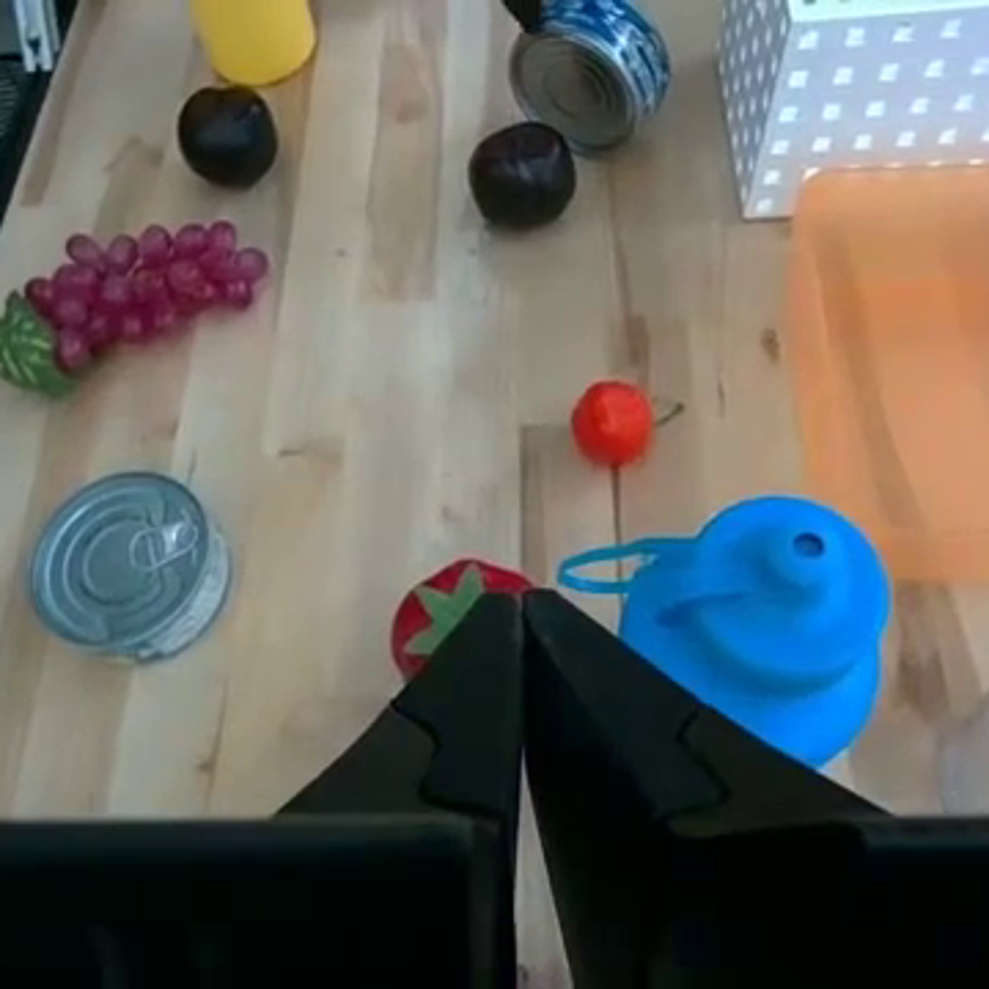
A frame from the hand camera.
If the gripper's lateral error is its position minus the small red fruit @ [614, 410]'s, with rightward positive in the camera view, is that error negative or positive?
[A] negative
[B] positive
[A]
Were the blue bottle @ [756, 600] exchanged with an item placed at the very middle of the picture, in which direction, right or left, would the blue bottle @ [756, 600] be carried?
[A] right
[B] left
[B]
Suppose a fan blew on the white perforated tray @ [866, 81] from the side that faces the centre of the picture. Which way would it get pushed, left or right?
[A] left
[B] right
[B]
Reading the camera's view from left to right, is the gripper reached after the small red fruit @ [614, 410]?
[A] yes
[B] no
[B]
